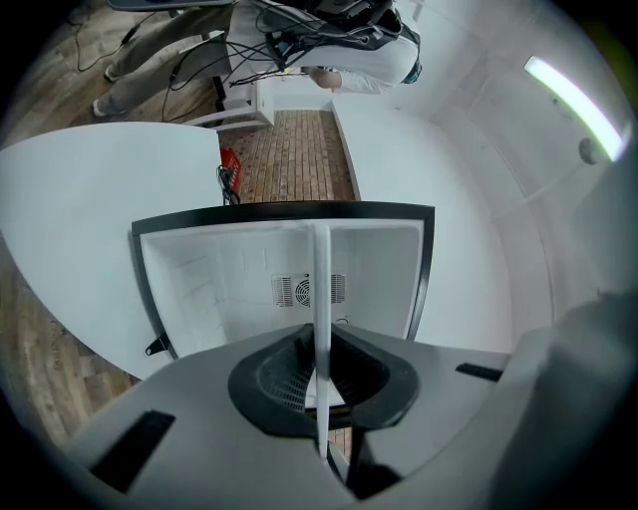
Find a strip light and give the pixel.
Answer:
[569,85]

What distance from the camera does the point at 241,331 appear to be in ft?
1.30

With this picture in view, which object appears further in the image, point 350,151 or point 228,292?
point 350,151

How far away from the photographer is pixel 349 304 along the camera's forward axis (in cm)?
42.6

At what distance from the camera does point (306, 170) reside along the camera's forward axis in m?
1.16

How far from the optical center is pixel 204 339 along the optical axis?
0.881ft

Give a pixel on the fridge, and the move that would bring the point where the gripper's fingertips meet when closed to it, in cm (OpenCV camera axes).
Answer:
[219, 279], offset (-27.3, 1.8, 24.9)

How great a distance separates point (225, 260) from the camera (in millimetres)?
360

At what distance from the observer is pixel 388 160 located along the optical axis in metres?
1.10

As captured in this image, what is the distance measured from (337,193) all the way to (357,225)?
1.04 meters

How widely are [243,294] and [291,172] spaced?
3.529ft

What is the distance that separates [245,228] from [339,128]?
65.22 inches

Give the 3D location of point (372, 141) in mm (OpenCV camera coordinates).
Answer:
(497, -1030, 1162)

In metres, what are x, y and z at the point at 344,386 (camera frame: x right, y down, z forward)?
(0.017, 0.088, 0.078)

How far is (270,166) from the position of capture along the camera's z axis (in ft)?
3.70

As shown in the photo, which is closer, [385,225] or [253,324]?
[385,225]

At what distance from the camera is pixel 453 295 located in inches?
32.26

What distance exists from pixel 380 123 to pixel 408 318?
198.4 centimetres

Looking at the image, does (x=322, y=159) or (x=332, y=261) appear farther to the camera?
(x=322, y=159)
